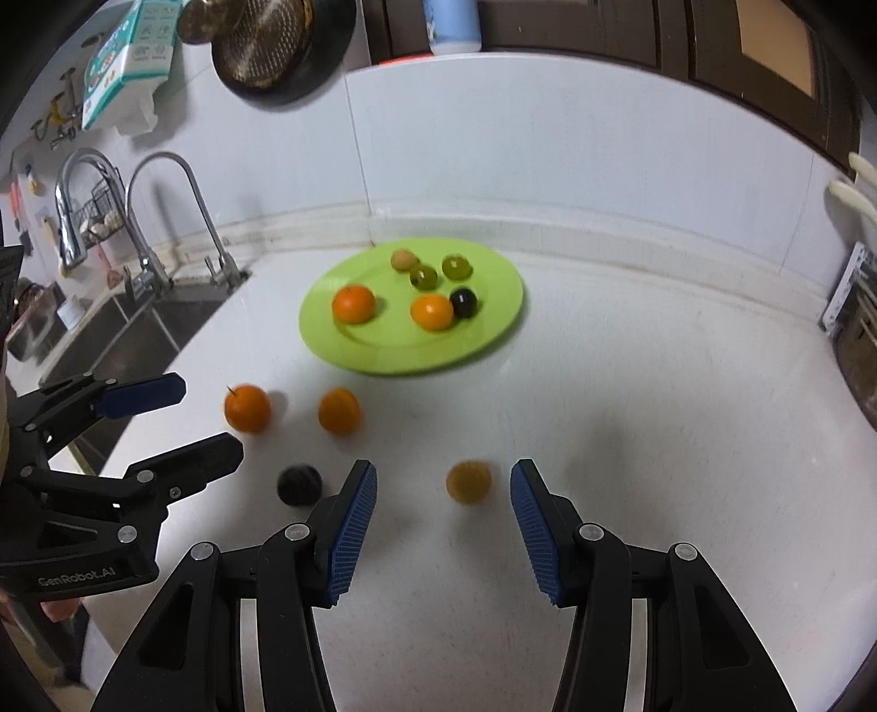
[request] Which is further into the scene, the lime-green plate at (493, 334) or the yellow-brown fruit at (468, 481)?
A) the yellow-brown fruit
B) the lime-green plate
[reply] B) the lime-green plate
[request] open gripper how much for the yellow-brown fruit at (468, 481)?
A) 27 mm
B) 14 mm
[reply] A) 27 mm
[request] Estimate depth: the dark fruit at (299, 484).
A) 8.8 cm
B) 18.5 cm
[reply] B) 18.5 cm
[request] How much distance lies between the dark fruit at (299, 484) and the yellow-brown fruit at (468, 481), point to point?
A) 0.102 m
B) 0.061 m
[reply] A) 0.102 m
